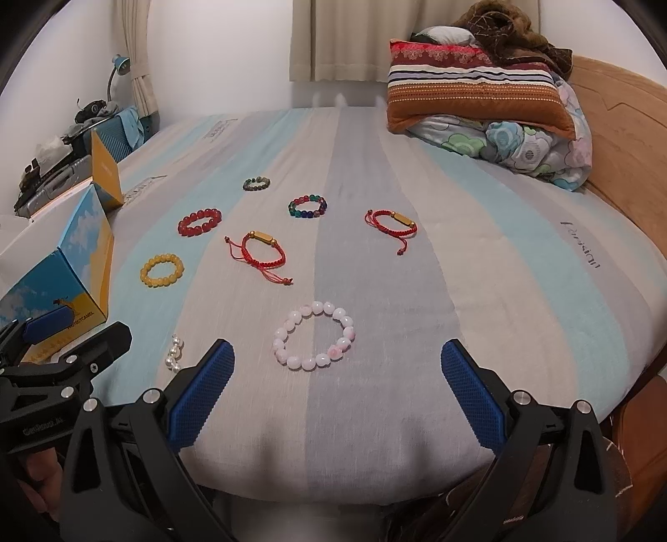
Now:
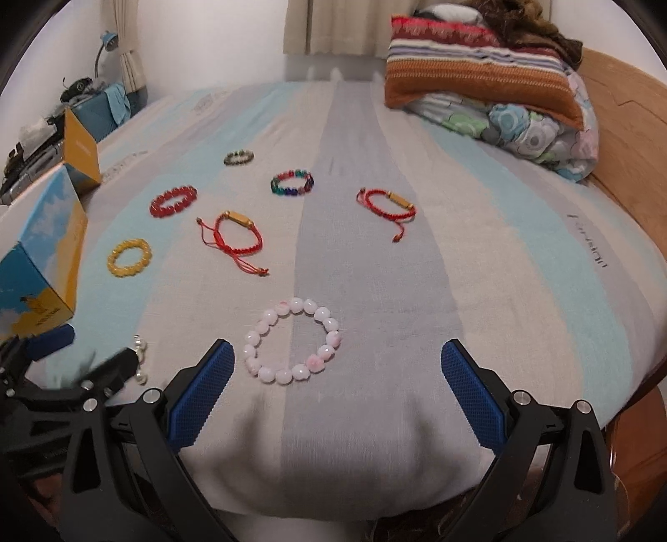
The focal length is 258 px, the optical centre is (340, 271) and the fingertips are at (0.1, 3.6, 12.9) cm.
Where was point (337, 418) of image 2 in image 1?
[354, 399]
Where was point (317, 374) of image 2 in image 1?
[336, 361]
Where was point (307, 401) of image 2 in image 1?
[327, 384]
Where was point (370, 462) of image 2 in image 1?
[382, 443]
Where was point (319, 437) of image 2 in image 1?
[338, 417]
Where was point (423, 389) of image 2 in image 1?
[427, 378]
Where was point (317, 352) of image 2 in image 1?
[336, 343]
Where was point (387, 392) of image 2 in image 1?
[396, 379]
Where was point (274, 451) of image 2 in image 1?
[299, 429]
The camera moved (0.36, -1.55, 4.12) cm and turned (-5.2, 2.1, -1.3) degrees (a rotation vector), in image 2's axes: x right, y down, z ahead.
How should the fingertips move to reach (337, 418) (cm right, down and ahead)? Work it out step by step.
Match in image 1: (354, 399)
Lens distortion: too large to triangulate
Estimated depth: about 15.2 cm
Right of the camera: about -0.2 cm
Down from the camera: about 9.8 cm
Offset = (right, down, depth) - fingertips = (-0.2, 9.8, 15.2) - (0.1, 3.6, 12.9) = (-0.3, 6.2, 2.3) cm
Between the fingers? no
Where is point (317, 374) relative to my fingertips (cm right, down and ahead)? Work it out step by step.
Match in image 1: (336, 361)
Lens distortion: small
Corrected for the turn = (336, 361) rotated by (5.2, -2.1, 1.3) degrees = (325, 335)
Shift in y = 335 - 374 = -39 px
Pixels from centre = 335 - 271 = 64 px
Depth = (focal length * move down - pixels from centre * move ahead) / shift = (258 * (-1.55) - 64 * 4.12) / (-39) = (-399.9 - 263.68) / (-39) = -663.58 / (-39) = 17.0 cm
Right of the camera: about -1.6 cm
Down from the camera: about 7.2 cm
Offset = (right, down, depth) - fingertips = (-1.6, 7.2, 17.0) - (0.1, 3.6, 12.9) = (-1.7, 3.6, 4.1) cm
Between the fingers? no
